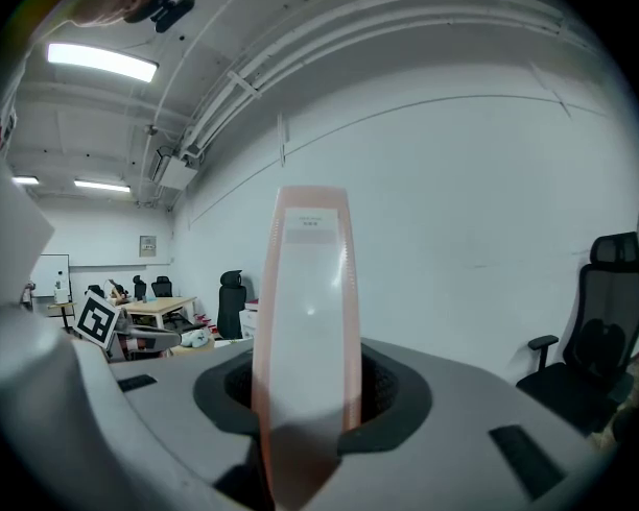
1. Quick one: how much further out is pixel (230, 155) than pixel (277, 122)?
A) 0.48 meters
B) 1.00 meters
C) 0.69 meters
D) 0.33 meters
A
2. Quick one: how much further out is pixel (226, 290) than pixel (419, 163)?
A) 0.46 meters
B) 0.30 meters
C) 0.73 meters
C
3. distance from camera to pixel (216, 171)?
A) 1.04 meters
B) 2.05 meters
C) 2.87 meters
D) 1.46 meters
B
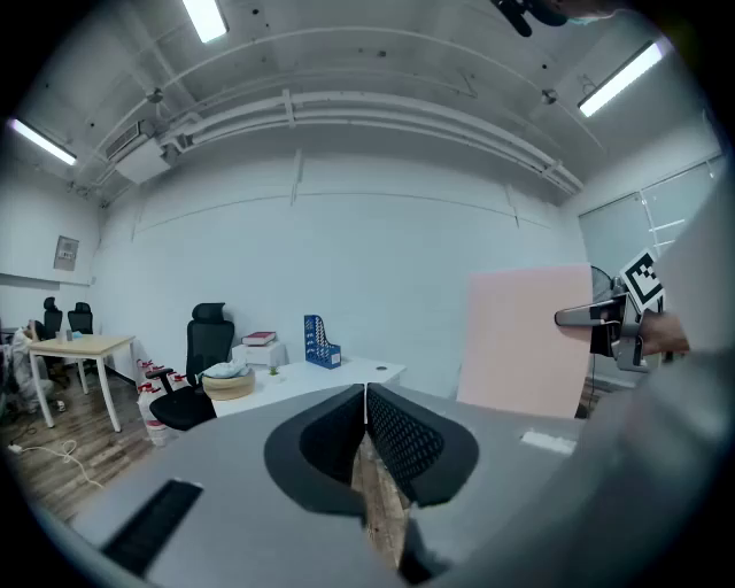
4. distance from camera to pixel (333, 182)?
A) 1.47 meters
B) 0.70 meters
A
